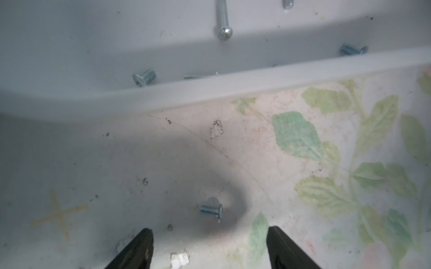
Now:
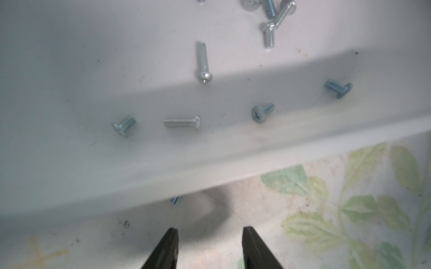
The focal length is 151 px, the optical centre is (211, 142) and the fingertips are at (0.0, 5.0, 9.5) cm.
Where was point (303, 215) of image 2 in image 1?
[316, 180]
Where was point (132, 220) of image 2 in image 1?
[151, 177]
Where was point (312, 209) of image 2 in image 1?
[325, 174]
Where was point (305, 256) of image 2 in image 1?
[317, 220]
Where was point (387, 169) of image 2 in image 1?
[396, 138]
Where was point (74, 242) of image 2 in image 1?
[93, 198]
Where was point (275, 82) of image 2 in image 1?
[292, 43]
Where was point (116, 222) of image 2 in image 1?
[134, 179]
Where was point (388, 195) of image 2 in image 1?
[396, 163]
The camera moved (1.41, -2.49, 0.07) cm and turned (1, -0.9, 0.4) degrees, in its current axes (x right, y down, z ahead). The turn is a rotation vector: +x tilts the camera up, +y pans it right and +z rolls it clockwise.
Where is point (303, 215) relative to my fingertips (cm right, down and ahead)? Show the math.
Same point in image 1: (316, 180)
Lens distortion: small
With the camera's turn undone = (316, 180) rotated by (-1, 0.9, -0.4) degrees = (320, 183)
Shift in y = 183 − 215 = -32 px
Pixels from centre = 183 − 142 = 41 px
Depth = (focal length × move down − pixels from centre × move ahead) / shift = (151 × (-2.49) − 41 × 0.07) / (-32) = (-375.99 − 2.87) / (-32) = -378.86 / (-32) = 11.8 cm
Right of the camera ≈ 7.2 cm
Down from the camera ≈ 5.4 cm
From the fingertips = (right, down, depth) − fingertips = (7.2, 5.4, 11.8) − (0.0, 5.0, 9.5) = (7.2, 0.4, 2.3) cm
Would closing now pinch that exact spot? no
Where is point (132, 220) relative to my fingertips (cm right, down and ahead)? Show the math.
Same point in image 1: (151, 177)
Lens distortion: small
With the camera's turn undone = (151, 177) rotated by (-1, 0.9, -0.4) degrees = (154, 180)
Shift in y = 180 − 220 = -40 px
Pixels from centre = 180 − 142 = 38 px
Depth = (focal length × move down − pixels from centre × move ahead) / shift = (151 × (-2.49) − 38 × 0.07) / (-40) = (-375.99 − 2.66) / (-40) = -378.65 / (-40) = 9.5 cm
Right of the camera ≈ -4.9 cm
Down from the camera ≈ 4.6 cm
From the fingertips = (right, down, depth) − fingertips = (-4.9, 4.6, 9.5) − (0.0, 5.0, 9.5) = (-4.9, -0.4, 0.0) cm
Would closing now pinch that exact spot? maybe
